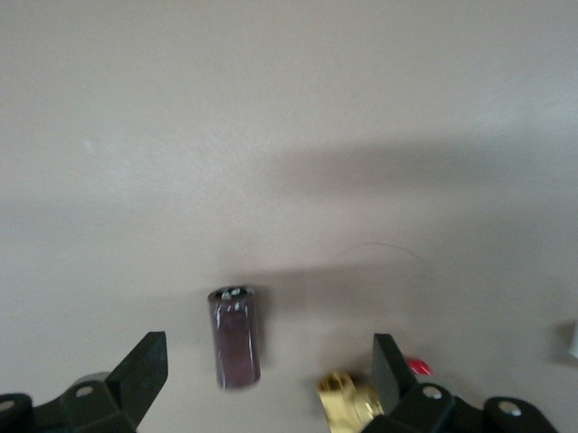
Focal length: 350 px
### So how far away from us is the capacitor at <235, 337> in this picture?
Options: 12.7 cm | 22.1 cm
22.1 cm

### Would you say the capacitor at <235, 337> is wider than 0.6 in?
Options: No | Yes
Yes

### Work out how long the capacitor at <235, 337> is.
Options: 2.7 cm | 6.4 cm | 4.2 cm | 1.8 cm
6.4 cm

